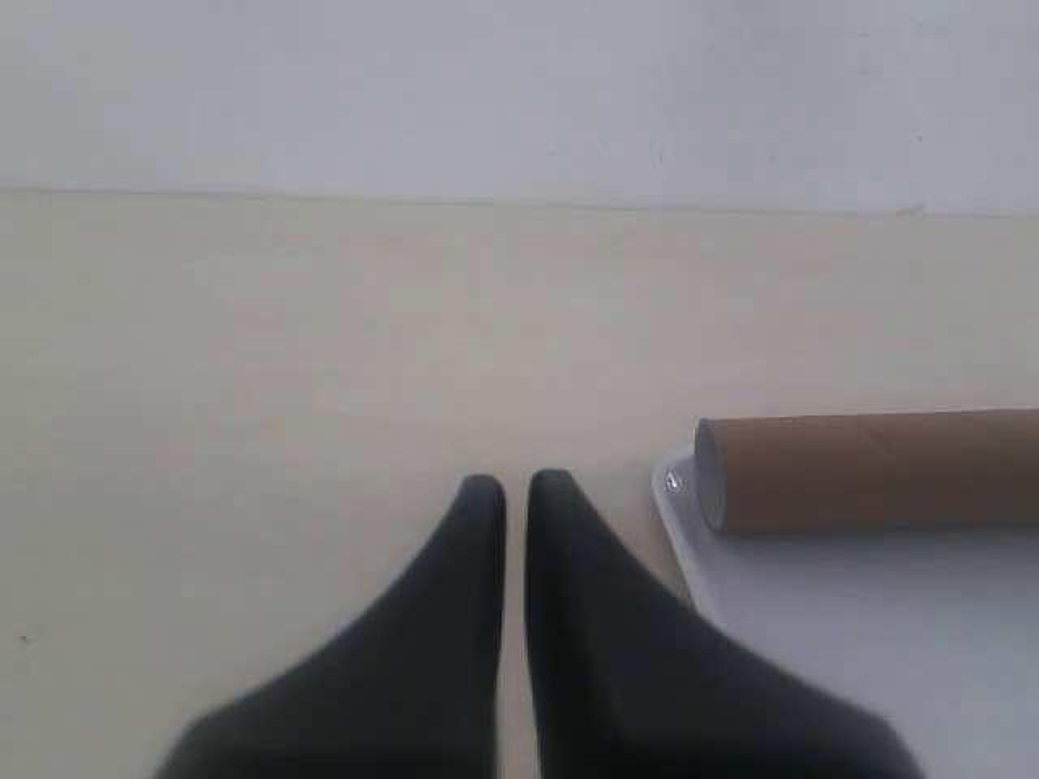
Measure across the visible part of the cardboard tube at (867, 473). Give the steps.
Real size ≈ 4.5 cm
Opposite edges: (866, 416), (869, 528)
Apparent size = √((869 − 866)² + (528 − 416)²) = 112 px
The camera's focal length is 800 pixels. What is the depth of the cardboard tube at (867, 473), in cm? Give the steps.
Distance = focal length × real size ÷ apparent size = 800 × 4.5 ÷ 112 = 32.1 cm
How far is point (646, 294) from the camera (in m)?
0.543
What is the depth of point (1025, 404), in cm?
44.4
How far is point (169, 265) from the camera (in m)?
0.556
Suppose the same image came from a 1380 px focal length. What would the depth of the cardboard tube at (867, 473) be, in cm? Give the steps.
Distance = focal length × real size ÷ apparent size = 1380 × 4.5 ÷ 112 = 55.4 cm
